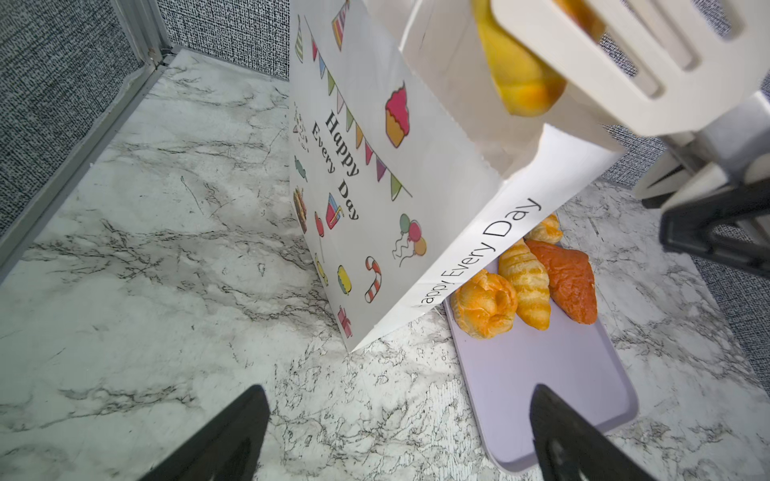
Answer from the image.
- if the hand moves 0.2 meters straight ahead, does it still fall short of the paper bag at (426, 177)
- no
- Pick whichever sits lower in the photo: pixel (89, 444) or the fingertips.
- pixel (89, 444)
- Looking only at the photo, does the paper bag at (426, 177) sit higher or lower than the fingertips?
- higher
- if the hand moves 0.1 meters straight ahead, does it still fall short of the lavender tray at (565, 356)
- yes
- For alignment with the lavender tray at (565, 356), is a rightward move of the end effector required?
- yes
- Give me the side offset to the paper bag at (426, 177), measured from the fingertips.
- right 16 millimeters
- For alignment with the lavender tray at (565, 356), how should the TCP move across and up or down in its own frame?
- right 252 millimeters, down 225 millimeters
